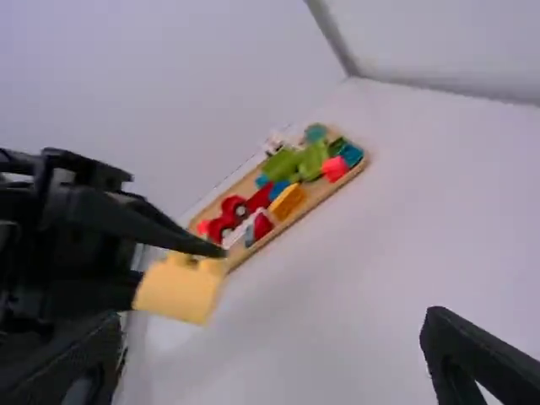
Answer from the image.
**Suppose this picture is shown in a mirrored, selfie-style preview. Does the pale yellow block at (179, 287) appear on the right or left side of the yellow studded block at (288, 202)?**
Right

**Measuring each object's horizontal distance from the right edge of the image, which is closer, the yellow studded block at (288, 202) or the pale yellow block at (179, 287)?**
The yellow studded block

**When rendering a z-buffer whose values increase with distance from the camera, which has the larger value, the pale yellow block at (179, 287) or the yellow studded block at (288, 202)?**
The yellow studded block

